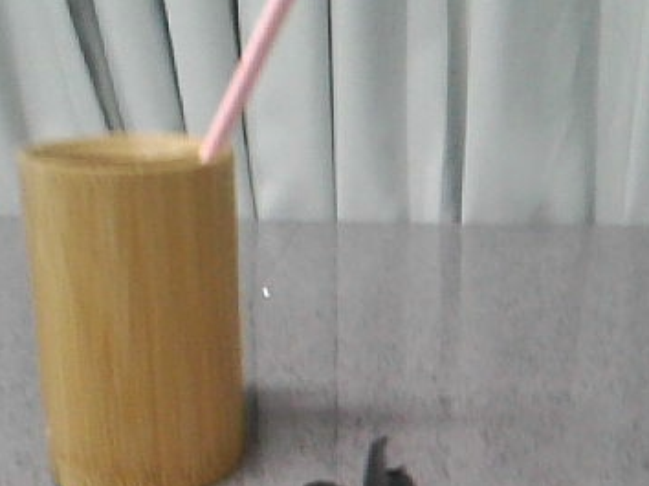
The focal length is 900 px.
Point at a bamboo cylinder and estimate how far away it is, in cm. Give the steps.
Position in the image: (131, 220)
Edges: (38, 325), (237, 311)
Size in the image = sqrt((237 - 38)**2 + (325 - 311)**2) = 199 px
Real size ~ 7.5 cm
Distance from the camera = focal length * real size / size in the image = 900 * 7.5 / 199 = 33.9 cm
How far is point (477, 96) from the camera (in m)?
0.728
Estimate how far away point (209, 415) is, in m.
0.356
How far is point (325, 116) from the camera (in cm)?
75.8
